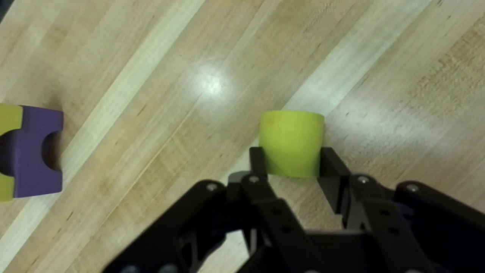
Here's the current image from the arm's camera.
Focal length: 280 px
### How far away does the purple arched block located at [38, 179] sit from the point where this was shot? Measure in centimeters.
23.9cm.

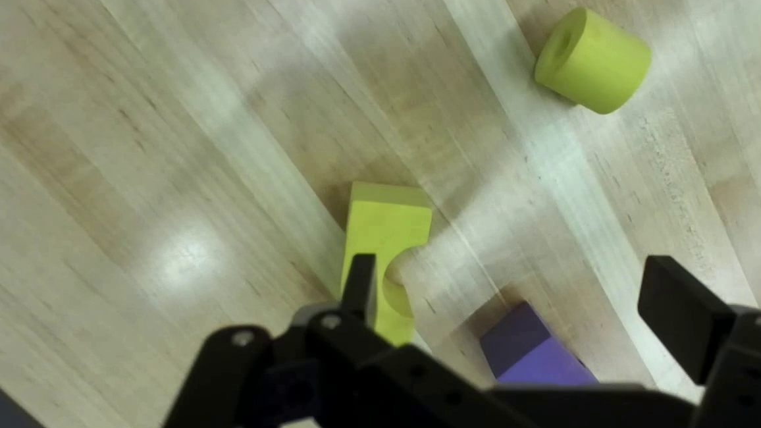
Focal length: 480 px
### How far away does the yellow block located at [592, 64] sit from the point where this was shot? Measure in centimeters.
20.9cm.

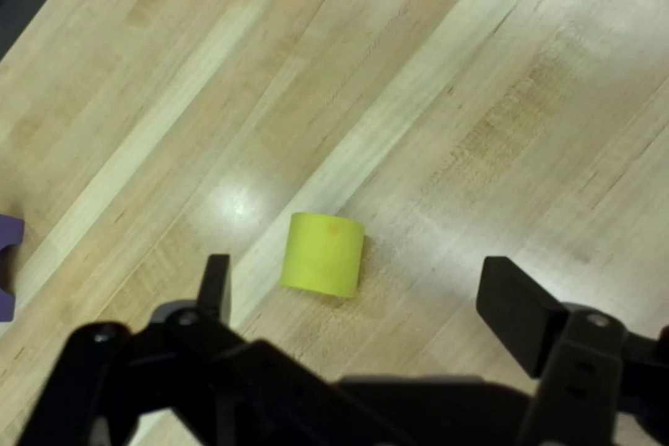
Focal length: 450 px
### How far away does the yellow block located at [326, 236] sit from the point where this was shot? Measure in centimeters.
21.3cm.

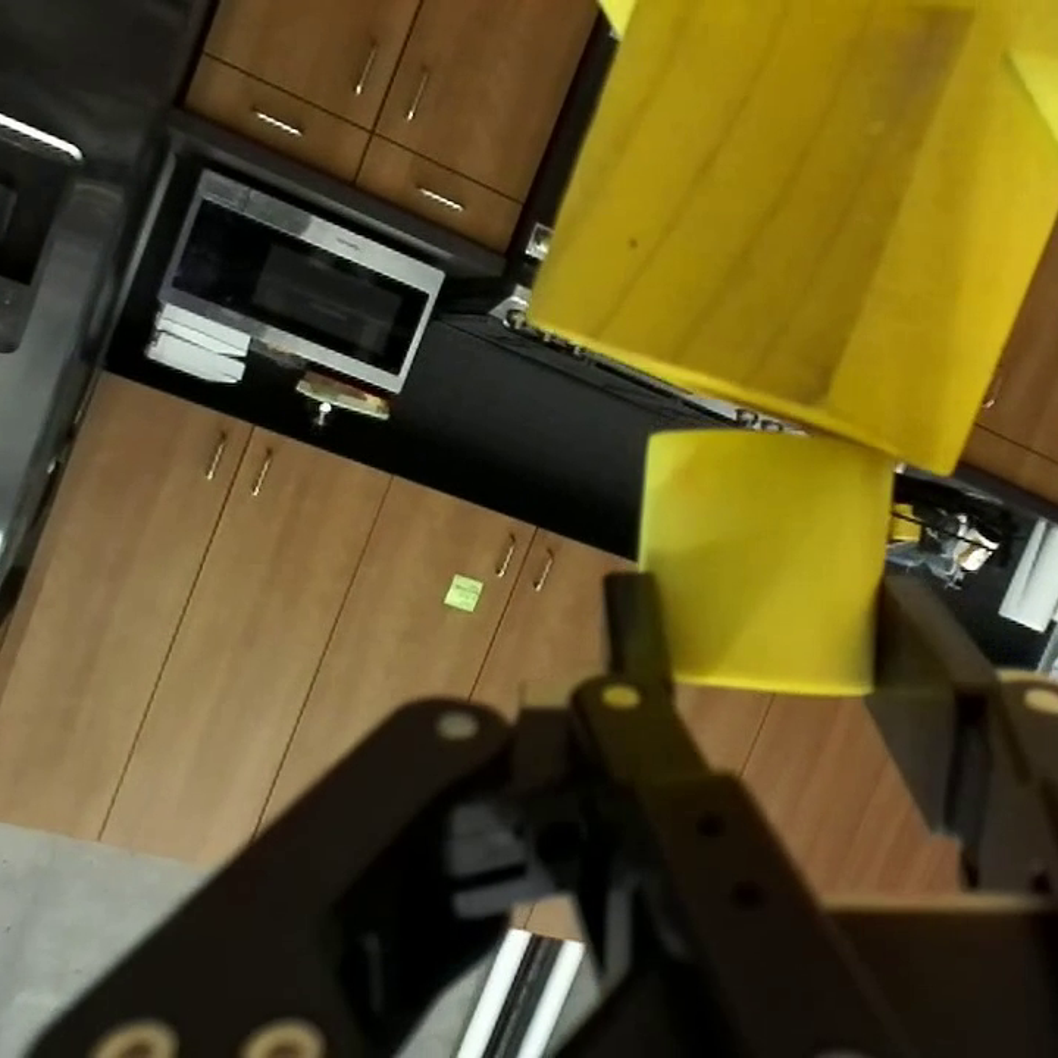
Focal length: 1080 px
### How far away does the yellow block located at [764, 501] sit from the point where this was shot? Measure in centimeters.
15.7cm.

